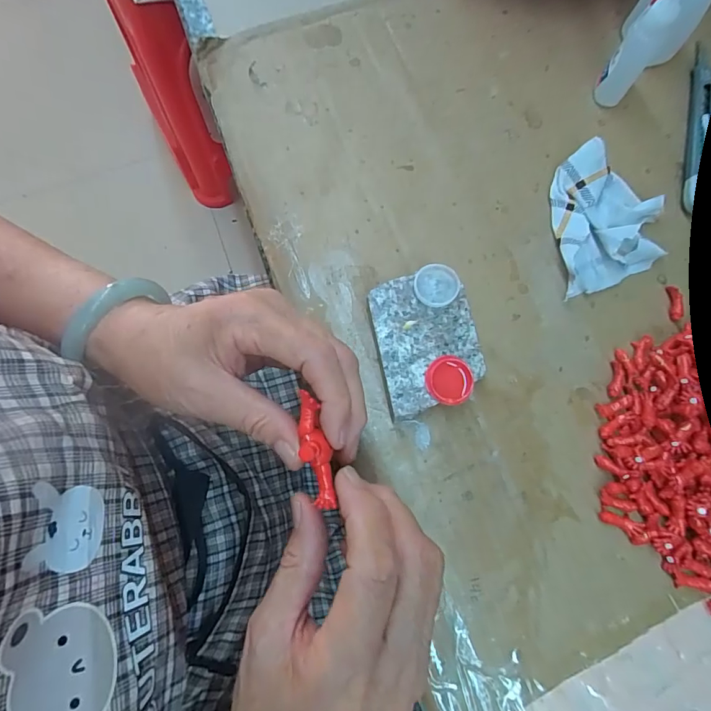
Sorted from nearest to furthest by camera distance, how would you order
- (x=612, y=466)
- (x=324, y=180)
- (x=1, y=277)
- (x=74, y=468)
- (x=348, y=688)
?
(x=348, y=688)
(x=74, y=468)
(x=1, y=277)
(x=612, y=466)
(x=324, y=180)

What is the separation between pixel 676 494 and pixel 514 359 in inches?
4.60

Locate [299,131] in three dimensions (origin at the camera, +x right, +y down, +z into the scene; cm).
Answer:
(-4.0, -16.0, 31.1)

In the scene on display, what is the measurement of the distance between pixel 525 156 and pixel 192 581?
37.6cm

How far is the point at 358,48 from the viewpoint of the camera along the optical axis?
1.066 feet

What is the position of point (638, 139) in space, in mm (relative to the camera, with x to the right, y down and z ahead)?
(204, -156, 315)

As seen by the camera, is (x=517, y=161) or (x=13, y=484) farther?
(x=517, y=161)

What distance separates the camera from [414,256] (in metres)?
0.296

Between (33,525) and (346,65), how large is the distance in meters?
0.340

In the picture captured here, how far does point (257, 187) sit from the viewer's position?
30.3 cm

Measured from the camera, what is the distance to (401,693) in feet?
0.506

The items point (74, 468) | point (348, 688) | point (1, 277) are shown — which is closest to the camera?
point (348, 688)

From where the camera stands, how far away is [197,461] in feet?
1.052

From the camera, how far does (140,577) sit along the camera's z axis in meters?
0.196

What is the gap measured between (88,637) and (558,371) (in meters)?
0.277

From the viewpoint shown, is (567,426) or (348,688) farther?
(567,426)

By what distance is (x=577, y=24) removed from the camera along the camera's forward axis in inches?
13.45

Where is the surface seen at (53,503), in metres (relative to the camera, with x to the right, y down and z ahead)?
(-0.115, 0.056, 0.165)

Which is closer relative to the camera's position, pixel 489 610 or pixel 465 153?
pixel 489 610

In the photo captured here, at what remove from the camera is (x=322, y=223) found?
29.7 cm

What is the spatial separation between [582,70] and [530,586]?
1.201 feet

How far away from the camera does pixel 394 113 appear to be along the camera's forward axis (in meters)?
0.314

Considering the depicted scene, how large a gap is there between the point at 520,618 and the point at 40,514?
24.6 centimetres
